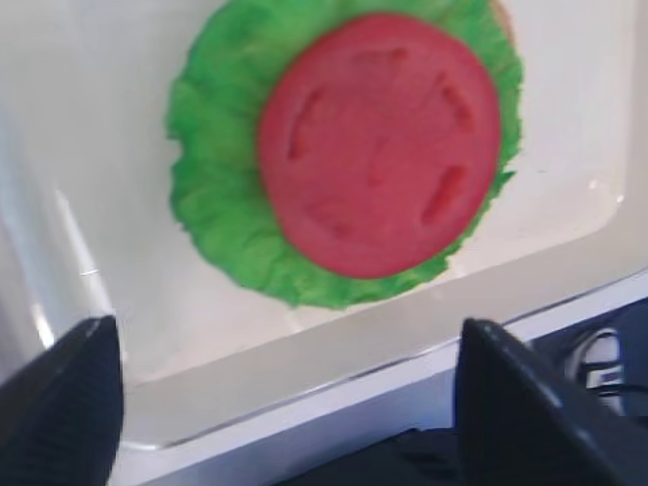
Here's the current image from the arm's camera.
<question>I need the actual distance from the point at [379, 139] to the point at [96, 366], not the on-screen one.</question>
<answer>121 millimeters</answer>
<question>How long would a straight line from the point at [140, 26] to the point at [418, 377] be?</question>
<answer>164 millimeters</answer>
<question>How far does the point at [299, 409] lie from the point of view of this shot?</question>
<answer>239 millimeters</answer>
<question>Which one is farther, camera-wise: the point at [379, 139] or the point at [573, 197]?</question>
<answer>the point at [573, 197]</answer>
<question>What is the distance between the camera and the point at [418, 377]?</question>
<answer>262 millimeters</answer>
<question>From this vantage point, how far off is the point at [96, 366]?</question>
<answer>103 millimeters</answer>
<question>the point at [278, 457] or the point at [140, 26] nearer to camera</question>
<answer>the point at [140, 26]</answer>
